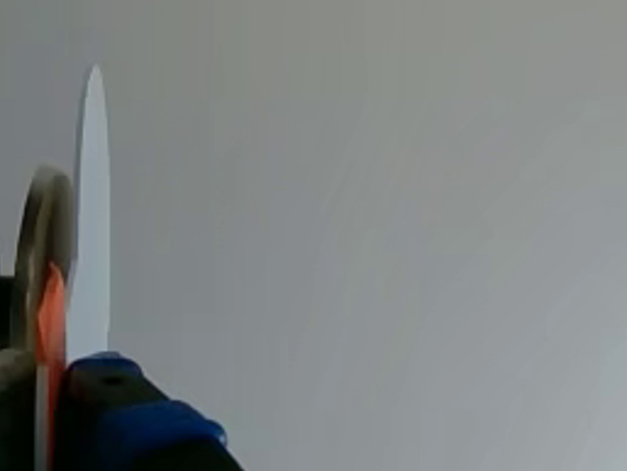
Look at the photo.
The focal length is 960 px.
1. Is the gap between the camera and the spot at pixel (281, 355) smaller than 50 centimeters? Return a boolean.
False
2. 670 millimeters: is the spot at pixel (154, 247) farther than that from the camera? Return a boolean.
True
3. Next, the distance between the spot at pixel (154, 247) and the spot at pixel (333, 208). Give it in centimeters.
17.1
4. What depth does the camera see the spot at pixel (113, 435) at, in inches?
4.0
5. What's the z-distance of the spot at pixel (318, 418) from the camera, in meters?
1.006
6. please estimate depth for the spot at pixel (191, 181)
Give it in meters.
0.887
